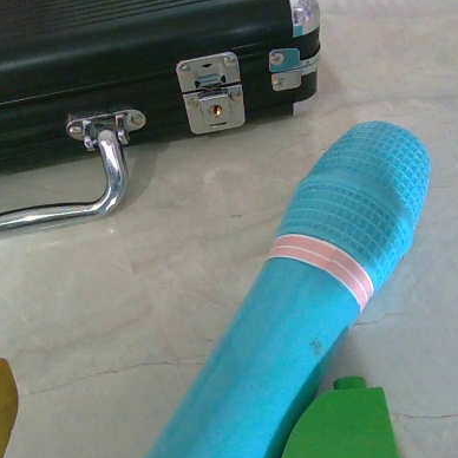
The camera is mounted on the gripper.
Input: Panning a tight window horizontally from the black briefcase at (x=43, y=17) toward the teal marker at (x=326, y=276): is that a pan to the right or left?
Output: right
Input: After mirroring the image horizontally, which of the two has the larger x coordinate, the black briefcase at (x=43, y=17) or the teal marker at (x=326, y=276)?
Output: the black briefcase
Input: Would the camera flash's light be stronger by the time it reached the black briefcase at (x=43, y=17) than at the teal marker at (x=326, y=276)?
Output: no
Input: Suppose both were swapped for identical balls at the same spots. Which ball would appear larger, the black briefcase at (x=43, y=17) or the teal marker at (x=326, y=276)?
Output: the teal marker
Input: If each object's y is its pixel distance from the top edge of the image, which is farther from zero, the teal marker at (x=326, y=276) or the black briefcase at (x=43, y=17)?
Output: the teal marker
